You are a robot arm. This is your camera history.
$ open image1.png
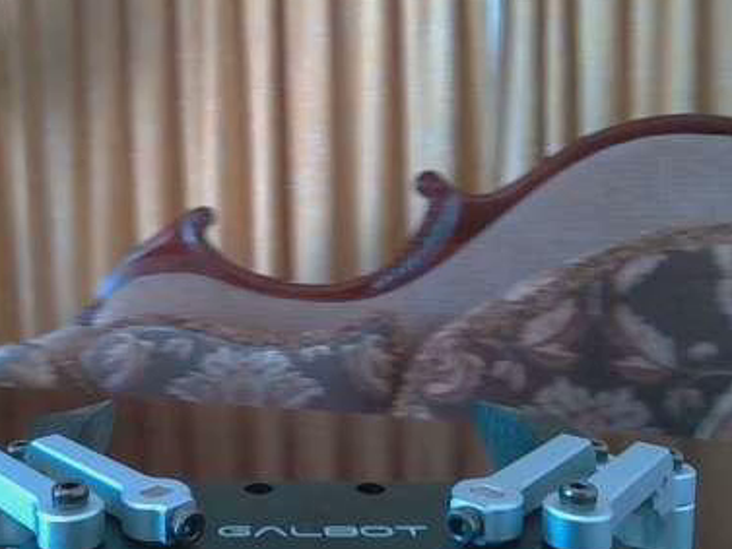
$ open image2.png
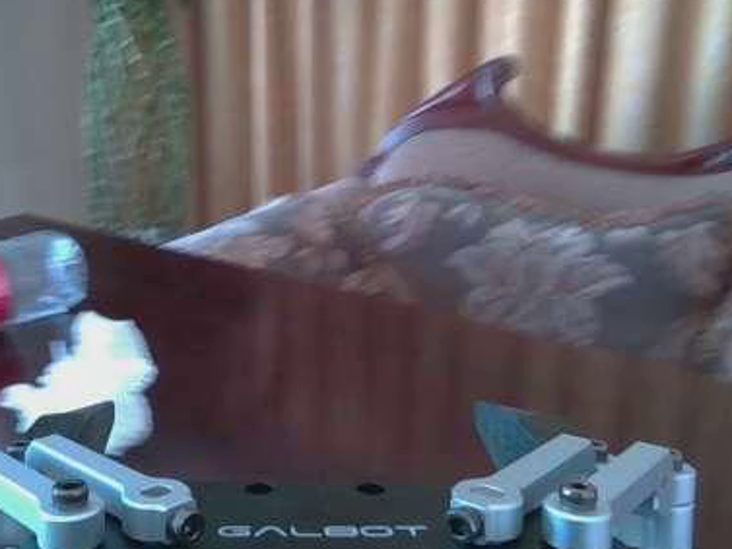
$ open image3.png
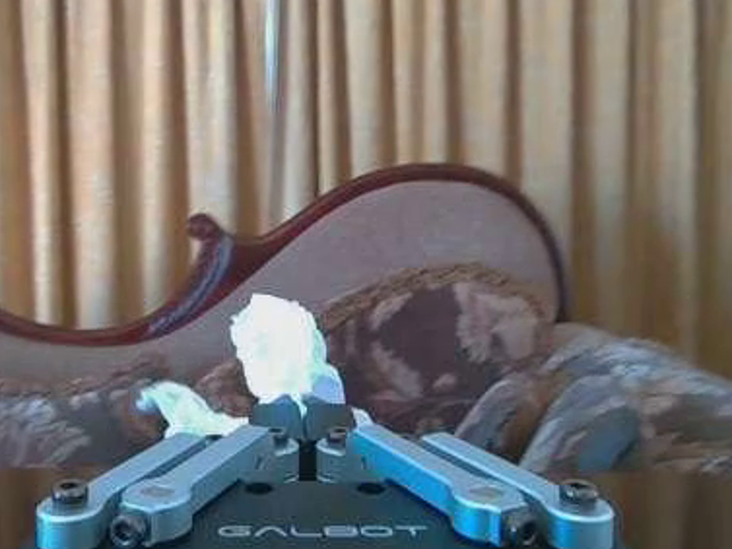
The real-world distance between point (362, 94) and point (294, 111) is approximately twenty-one centimetres.
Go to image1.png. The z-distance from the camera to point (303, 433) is fifty-six centimetres.
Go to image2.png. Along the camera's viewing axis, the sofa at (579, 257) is one hundred forty-five centimetres out.
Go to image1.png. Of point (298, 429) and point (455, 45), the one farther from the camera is point (455, 45).
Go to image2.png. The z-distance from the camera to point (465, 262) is one hundred fifty-two centimetres.
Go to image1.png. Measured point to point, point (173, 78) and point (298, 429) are two hundred two centimetres apart.
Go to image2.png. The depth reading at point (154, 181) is two hundred seventeen centimetres.
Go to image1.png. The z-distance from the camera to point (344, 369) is one hundred fifty-six centimetres.
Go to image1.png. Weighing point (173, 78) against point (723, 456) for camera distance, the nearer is point (723, 456).
